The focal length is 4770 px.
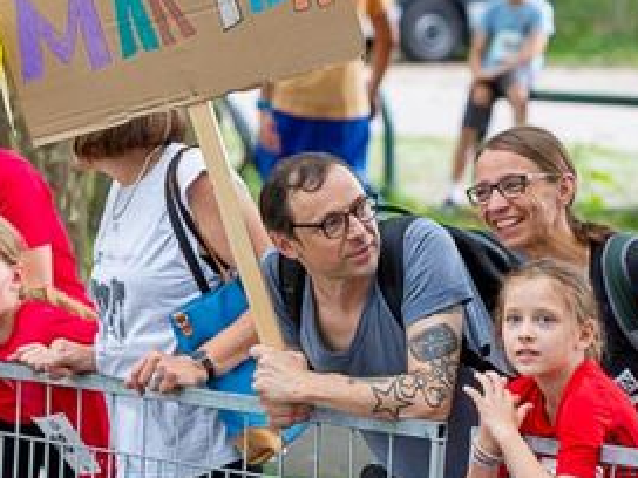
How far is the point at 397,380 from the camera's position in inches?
364

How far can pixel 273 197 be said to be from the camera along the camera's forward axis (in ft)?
31.0

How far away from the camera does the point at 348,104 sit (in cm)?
2165

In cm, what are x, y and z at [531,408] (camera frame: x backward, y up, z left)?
(-898, -32, -40)

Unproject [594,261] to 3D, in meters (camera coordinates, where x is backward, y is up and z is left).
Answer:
(-9.48, -0.04, -0.55)

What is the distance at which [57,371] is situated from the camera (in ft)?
33.4

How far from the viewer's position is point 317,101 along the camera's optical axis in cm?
2164

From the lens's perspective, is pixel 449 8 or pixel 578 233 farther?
pixel 449 8

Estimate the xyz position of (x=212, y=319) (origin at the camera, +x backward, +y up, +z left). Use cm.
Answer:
(-1032, -18, 23)

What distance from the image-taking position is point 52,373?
10216 mm

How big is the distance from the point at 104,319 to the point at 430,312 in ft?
4.65

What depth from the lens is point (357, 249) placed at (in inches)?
371

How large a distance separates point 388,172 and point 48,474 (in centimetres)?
2016

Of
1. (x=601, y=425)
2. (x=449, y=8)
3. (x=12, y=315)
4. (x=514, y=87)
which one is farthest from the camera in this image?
(x=449, y=8)

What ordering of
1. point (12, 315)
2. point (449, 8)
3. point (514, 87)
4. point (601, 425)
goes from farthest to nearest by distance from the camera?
point (449, 8) → point (514, 87) → point (12, 315) → point (601, 425)

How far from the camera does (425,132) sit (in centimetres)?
4310

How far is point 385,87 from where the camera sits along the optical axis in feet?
175

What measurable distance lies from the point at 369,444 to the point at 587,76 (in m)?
49.4

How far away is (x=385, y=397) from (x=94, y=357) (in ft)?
3.89

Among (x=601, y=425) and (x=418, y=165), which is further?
(x=418, y=165)

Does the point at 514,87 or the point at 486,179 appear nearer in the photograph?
the point at 486,179

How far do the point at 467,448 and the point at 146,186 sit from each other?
4.91ft

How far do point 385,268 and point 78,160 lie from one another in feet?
4.60
